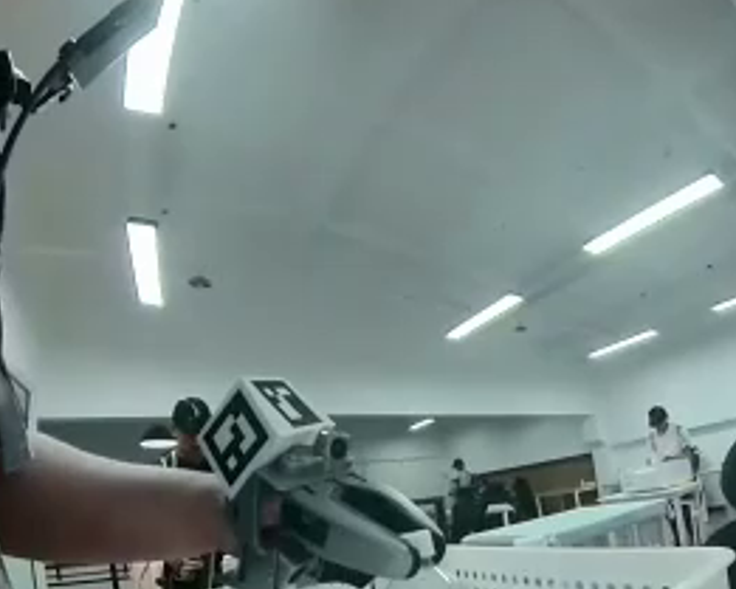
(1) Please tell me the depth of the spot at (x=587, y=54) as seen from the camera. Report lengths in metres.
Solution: 2.59 metres
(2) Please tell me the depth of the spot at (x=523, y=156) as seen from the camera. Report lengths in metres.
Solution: 3.54 metres
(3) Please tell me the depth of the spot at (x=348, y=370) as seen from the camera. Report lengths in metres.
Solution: 5.40 metres
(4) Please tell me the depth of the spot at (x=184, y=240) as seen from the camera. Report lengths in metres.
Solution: 4.74 metres
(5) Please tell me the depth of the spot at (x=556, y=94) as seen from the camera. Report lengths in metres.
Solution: 2.94 metres
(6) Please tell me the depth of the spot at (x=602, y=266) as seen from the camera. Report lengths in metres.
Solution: 4.78 metres
